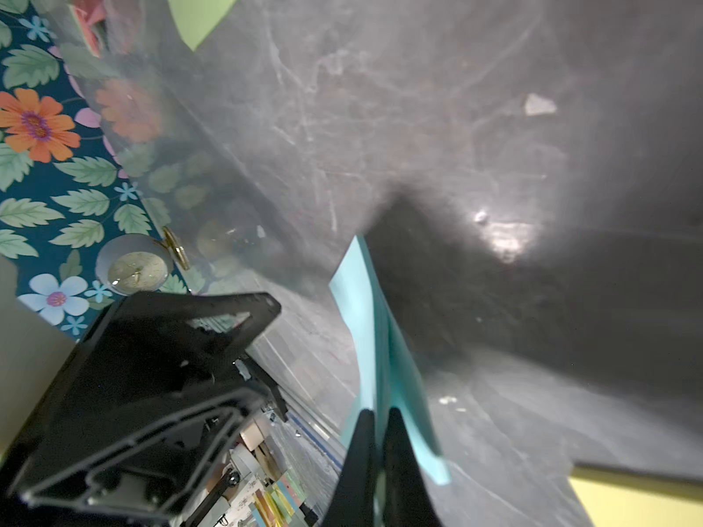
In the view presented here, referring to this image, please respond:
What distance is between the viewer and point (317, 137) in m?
0.114

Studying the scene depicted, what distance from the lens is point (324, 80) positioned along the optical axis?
98 mm

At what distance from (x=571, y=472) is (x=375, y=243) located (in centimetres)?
9.7

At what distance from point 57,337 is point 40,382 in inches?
0.69

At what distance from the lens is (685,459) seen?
6.7cm

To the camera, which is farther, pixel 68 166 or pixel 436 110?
pixel 68 166

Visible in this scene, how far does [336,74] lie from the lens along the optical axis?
9.4cm

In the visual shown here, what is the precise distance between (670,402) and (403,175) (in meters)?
0.085

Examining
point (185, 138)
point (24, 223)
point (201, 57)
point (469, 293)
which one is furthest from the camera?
point (24, 223)

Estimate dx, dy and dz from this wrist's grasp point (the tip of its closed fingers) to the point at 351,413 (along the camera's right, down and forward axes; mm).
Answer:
(-7, 51, 117)

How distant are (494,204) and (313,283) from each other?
120 millimetres

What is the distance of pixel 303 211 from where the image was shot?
0.148m

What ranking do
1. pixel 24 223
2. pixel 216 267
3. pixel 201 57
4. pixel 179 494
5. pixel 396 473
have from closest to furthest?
pixel 396 473
pixel 179 494
pixel 201 57
pixel 216 267
pixel 24 223

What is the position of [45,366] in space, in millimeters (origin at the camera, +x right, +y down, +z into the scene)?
(-132, 42, 140)

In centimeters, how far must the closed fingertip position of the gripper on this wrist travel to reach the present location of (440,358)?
3.9

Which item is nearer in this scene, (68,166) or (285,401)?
(285,401)

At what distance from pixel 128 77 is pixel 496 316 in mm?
341

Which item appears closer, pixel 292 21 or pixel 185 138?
pixel 292 21

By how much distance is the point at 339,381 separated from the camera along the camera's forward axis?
0.217 m

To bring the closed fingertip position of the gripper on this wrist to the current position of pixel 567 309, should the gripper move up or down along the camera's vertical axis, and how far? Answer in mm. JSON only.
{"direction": "up", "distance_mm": 37}

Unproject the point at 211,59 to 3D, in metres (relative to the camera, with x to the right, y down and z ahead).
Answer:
(-0.067, -0.093, 0.146)

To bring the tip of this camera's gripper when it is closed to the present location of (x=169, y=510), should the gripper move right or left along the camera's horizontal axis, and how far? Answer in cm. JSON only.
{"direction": "left", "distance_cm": 8.2}

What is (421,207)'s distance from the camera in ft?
0.301

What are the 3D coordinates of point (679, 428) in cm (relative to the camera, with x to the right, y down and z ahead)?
(7.7, 3.6, 6.5)

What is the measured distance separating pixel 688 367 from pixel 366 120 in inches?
3.87

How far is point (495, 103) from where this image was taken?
0.063m

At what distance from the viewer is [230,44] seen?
130mm
